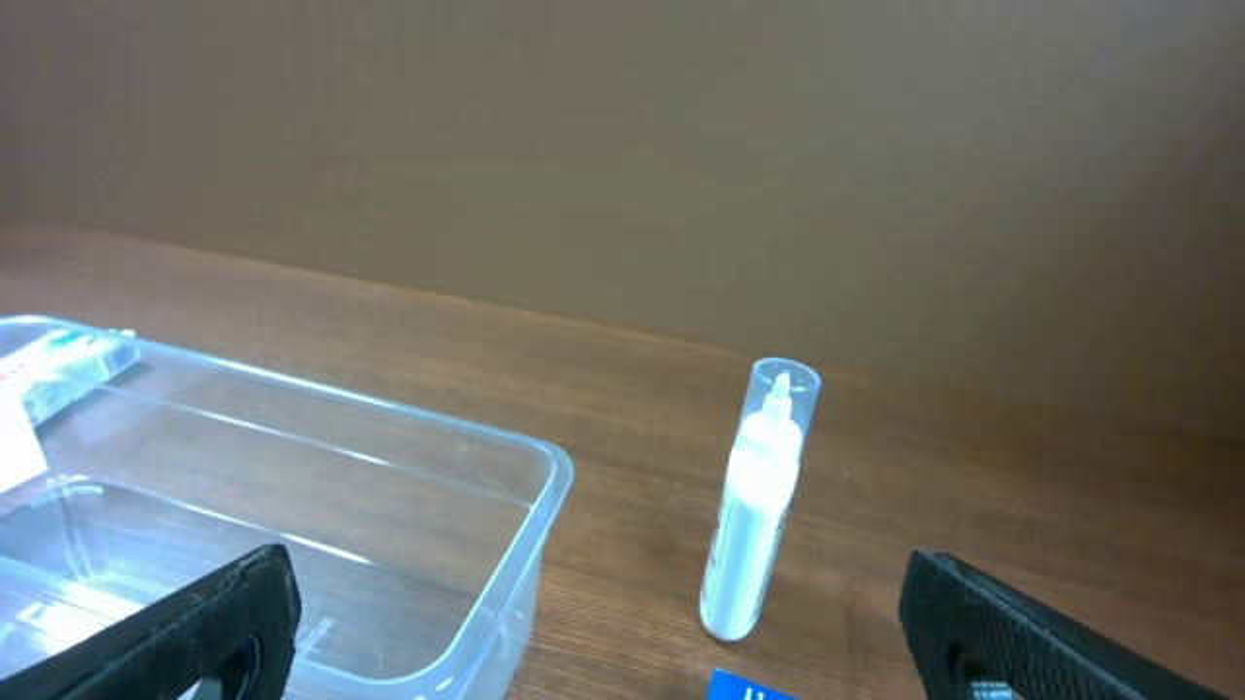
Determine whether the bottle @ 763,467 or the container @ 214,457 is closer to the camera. the bottle
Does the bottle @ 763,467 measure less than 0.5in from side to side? nope
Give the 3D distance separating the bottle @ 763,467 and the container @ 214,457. 33.4cm
